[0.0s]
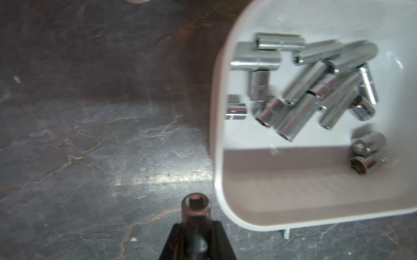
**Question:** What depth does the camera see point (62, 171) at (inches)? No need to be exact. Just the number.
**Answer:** 6

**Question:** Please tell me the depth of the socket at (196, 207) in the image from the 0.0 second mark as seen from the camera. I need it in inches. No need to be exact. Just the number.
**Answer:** 3

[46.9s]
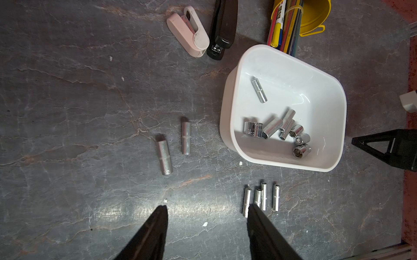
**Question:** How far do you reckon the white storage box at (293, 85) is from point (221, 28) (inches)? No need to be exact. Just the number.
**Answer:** 7

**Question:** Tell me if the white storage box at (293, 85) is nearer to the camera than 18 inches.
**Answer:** yes

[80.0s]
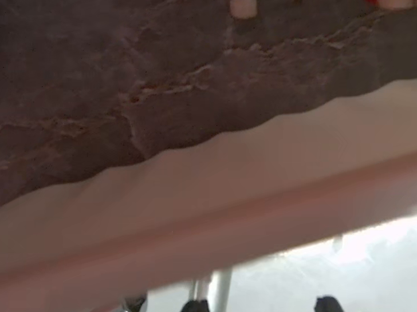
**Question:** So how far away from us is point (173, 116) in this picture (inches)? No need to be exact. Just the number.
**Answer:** 4

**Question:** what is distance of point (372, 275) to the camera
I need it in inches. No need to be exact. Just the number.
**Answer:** 5

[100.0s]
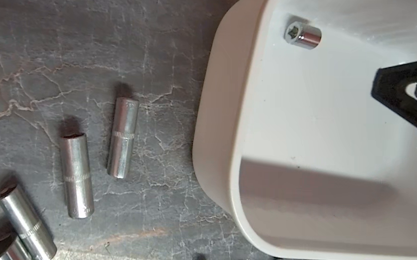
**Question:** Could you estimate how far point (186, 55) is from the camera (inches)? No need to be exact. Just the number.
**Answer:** 9

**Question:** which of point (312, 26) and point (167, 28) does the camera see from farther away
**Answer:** point (312, 26)

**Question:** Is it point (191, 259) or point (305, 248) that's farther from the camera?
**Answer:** point (191, 259)

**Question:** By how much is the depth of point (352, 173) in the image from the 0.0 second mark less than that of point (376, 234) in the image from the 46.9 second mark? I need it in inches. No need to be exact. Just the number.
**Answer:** 8

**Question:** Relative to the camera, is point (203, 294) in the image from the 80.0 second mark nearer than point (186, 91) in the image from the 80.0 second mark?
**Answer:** no

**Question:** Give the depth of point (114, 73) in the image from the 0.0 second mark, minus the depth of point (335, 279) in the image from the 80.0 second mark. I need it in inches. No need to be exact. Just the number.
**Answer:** 1

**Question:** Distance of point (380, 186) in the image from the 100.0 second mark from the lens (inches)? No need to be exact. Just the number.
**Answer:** 14

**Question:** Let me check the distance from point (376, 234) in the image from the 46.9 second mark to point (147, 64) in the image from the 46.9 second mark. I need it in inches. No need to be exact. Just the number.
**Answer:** 29

